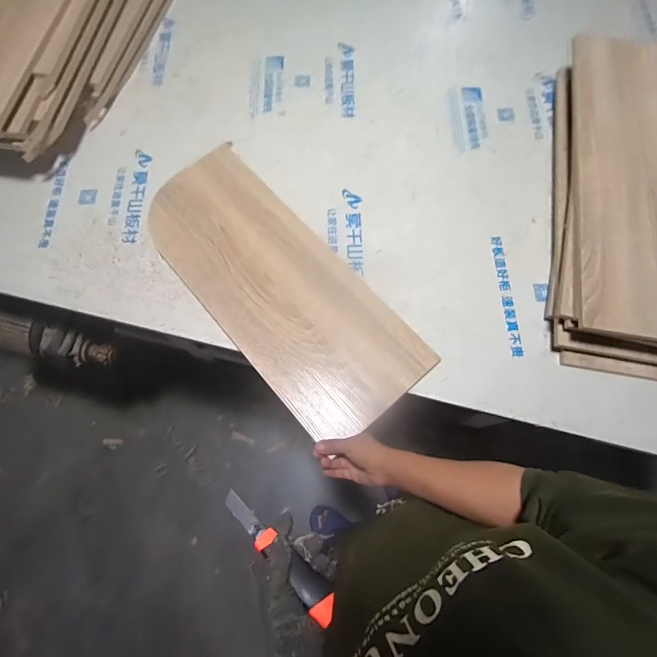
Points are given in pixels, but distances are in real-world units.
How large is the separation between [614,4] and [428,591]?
3.972 ft

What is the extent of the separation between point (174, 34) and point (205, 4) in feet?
0.373

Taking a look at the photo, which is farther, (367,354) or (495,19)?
(495,19)

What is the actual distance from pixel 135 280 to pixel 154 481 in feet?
3.183

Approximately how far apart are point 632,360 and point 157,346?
1.464m

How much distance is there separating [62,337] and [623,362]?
112.3cm

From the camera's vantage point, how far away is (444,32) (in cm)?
86.4

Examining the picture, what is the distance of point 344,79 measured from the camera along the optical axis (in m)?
0.834

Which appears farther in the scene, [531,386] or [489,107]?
[489,107]

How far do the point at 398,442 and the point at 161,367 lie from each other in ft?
3.101

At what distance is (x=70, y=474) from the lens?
4.376ft

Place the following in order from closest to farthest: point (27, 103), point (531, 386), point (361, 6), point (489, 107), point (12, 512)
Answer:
point (531, 386), point (27, 103), point (489, 107), point (361, 6), point (12, 512)

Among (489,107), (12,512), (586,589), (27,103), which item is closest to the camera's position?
(586,589)

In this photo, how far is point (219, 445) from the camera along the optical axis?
4.764 ft

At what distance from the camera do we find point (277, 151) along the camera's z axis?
0.782 meters

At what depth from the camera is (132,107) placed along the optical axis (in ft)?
2.744

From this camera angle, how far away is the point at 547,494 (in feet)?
1.147

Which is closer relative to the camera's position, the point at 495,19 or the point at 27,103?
the point at 27,103

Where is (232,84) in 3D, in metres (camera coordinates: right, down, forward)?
(-0.214, -0.547, 0.855)

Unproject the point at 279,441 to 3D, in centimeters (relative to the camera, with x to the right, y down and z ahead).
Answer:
(-18.6, 43.2, 146.0)

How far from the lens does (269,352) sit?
62.9 cm

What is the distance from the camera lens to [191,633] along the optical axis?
1.310 metres

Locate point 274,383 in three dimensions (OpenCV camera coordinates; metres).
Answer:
(-0.086, 0.088, 0.609)
